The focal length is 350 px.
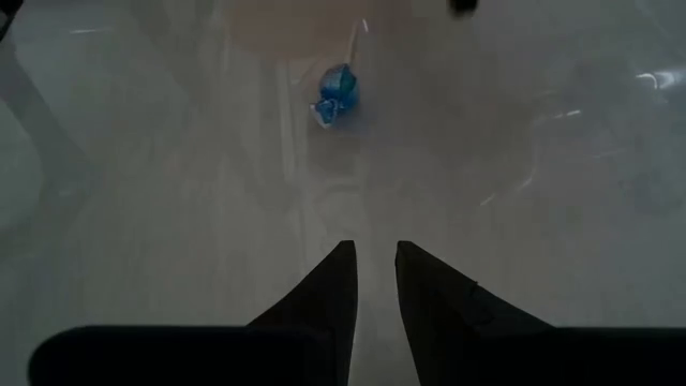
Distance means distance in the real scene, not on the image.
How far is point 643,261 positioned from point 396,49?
15.4 centimetres

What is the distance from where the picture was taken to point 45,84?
233mm

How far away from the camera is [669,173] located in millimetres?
141

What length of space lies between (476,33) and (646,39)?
0.08 meters

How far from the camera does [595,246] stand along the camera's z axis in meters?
0.13

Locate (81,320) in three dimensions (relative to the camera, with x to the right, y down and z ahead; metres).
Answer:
(-0.112, 0.053, 0.146)

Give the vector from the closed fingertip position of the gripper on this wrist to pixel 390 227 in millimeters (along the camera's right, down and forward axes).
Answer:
(8, -5, 37)

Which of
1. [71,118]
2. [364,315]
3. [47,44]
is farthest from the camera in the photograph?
[47,44]

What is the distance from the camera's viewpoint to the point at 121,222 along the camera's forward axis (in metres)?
0.17

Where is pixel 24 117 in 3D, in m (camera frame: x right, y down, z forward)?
(-0.204, -0.049, 0.219)

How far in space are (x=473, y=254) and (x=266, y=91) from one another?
14.1 centimetres

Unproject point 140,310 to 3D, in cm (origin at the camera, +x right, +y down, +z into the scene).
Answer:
(-8.5, 4.8, 14.4)

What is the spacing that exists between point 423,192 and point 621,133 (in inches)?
3.63

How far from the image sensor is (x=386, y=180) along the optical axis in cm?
15.8

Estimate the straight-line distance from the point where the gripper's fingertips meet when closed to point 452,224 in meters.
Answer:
0.05

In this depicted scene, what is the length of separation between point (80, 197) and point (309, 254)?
0.13 m

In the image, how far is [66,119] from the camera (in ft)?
0.69

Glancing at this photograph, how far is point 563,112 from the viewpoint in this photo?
0.16 meters

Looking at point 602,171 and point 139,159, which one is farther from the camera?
point 139,159

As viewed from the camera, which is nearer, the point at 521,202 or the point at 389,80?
the point at 521,202

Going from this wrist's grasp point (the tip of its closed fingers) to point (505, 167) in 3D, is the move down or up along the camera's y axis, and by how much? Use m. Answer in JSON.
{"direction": "up", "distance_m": 0.031}

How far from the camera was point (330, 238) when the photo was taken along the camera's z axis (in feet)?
0.48

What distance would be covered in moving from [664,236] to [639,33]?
0.392ft

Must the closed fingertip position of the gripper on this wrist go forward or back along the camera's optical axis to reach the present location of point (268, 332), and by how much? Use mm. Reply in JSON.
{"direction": "back", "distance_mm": 75}

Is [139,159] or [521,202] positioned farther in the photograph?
[139,159]

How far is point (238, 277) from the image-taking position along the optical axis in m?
0.14

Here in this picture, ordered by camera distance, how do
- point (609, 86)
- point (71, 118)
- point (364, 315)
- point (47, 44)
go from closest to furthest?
1. point (364, 315)
2. point (609, 86)
3. point (71, 118)
4. point (47, 44)
